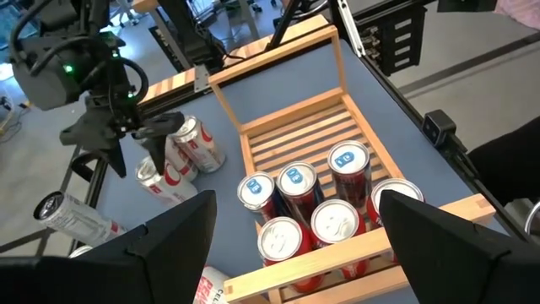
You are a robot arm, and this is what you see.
Along the direction of approach, how far does the silver lid at <334, 218> lie ahead of the tips? (Unit: cm) Roughly is fine.

17 cm

how much to move the arm left or right and up or down so it lines up with the silver lid at <334, 218>
(Unit: cm) Roughly is fine.

right: 6 cm, down: 12 cm

